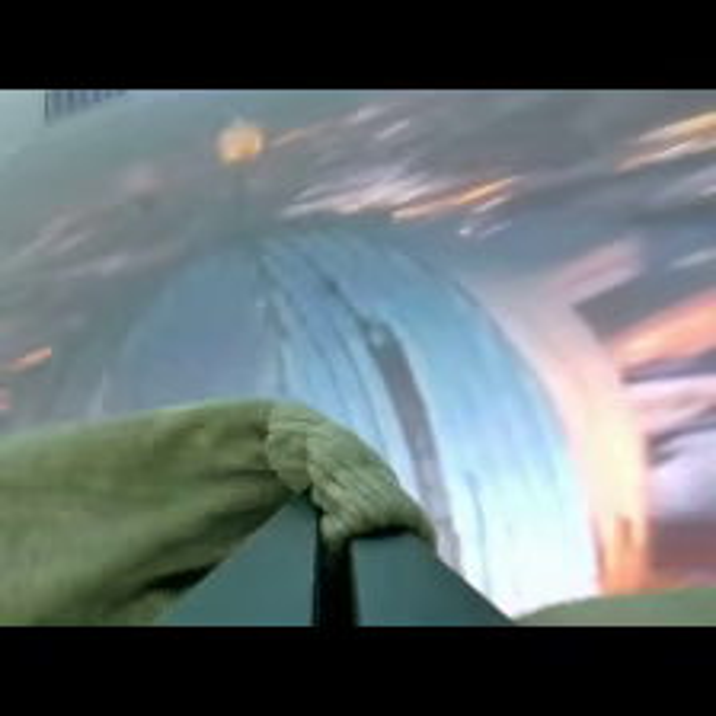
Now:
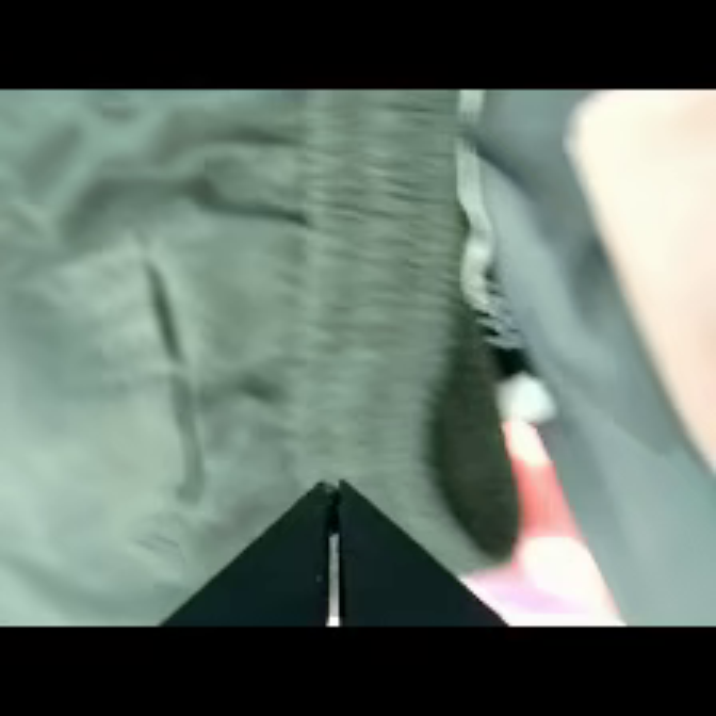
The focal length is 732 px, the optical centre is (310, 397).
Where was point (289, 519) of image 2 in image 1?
on the gripper
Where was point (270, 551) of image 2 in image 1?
on the gripper
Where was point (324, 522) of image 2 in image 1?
on the gripper
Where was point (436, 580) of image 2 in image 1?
on the gripper
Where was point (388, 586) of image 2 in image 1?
on the gripper
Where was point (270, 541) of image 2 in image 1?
on the gripper
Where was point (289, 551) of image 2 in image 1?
on the gripper
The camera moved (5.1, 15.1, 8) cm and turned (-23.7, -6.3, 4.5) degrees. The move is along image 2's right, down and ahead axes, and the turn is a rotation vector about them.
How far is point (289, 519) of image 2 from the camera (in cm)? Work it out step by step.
In image 1: it moves with the camera, so can't triangulate
Depth ≈ 13.9 cm
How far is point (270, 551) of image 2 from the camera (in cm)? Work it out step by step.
In image 1: it moves with the camera, so can't triangulate
Depth ≈ 12.4 cm
